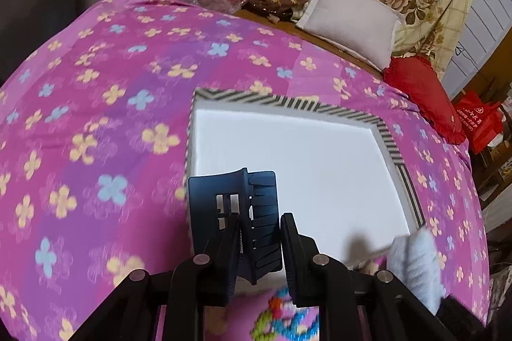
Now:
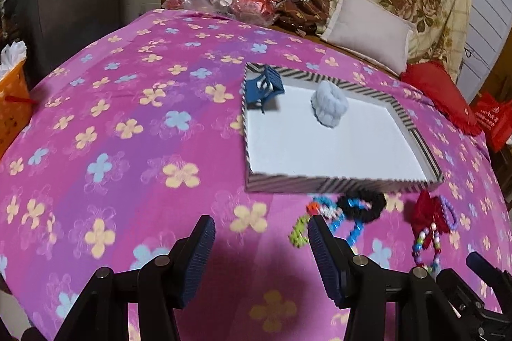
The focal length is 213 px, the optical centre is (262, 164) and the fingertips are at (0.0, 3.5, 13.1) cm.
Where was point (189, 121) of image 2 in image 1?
[125, 190]
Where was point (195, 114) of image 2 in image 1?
[131, 175]
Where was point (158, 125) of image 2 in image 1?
[91, 199]
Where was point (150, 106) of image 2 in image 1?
[80, 163]
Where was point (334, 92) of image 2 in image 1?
[310, 117]
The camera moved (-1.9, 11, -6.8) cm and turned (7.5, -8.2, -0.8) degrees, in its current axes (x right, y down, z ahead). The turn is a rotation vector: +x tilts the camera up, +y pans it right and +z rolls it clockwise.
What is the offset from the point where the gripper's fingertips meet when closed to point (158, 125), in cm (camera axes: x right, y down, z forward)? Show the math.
In image 1: (91, 199)
Lens distortion: too large to triangulate
Depth by eye: about 25.9 cm
Right of the camera: about -14.1 cm
Down from the camera: about -5.4 cm
From the fingertips = (right, down, depth) - fingertips = (-14.1, -5.4, 25.9) - (0.0, 3.5, 13.1) = (-14.1, -8.9, 12.8) cm
Between the fingers? no
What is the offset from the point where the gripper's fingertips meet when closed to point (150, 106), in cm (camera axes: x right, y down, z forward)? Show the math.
In image 1: (80, 163)
Lens distortion: too large to triangulate
Depth by eye: about 27.9 cm
Right of the camera: about -16.8 cm
Down from the camera: about -8.9 cm
From the fingertips = (right, down, depth) - fingertips = (-16.8, -8.9, 27.9) - (0.0, 3.5, 13.1) = (-16.8, -12.4, 14.8) cm
Between the fingers? no
